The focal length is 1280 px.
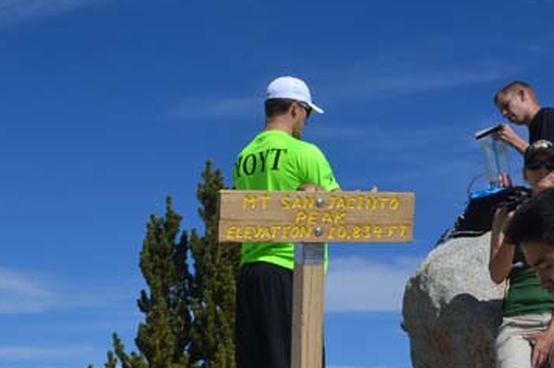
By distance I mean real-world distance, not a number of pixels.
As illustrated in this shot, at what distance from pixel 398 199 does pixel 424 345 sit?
3.94m

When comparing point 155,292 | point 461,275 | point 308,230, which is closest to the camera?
point 308,230

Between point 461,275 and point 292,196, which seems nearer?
point 292,196

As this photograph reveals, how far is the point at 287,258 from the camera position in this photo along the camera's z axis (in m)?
8.96

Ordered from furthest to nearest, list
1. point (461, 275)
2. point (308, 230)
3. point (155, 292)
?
point (155, 292)
point (461, 275)
point (308, 230)

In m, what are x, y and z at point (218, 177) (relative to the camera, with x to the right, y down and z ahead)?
(-0.74, -0.08, 16.13)

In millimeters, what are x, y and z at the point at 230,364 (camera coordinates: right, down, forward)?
(-545, 2111, 15026)

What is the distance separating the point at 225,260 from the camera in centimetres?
1553

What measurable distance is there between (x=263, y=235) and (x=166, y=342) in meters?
6.61

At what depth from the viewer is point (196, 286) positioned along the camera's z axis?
1566 centimetres

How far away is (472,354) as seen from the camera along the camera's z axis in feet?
38.0

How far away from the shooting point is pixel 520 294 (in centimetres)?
920

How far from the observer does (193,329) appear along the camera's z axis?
15290 mm

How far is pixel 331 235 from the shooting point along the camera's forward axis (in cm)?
860

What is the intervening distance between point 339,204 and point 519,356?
5.53ft

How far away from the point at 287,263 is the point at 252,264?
26 centimetres

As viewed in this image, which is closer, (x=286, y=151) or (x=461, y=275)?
(x=286, y=151)

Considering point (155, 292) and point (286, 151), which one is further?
point (155, 292)

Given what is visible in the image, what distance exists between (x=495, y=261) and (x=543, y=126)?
1.13 meters

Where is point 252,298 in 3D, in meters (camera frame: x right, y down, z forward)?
(-0.17, 0.80, 8.89)

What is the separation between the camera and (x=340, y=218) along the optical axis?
863 cm

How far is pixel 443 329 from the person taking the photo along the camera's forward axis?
11839mm

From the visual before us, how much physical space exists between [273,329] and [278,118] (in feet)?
4.89
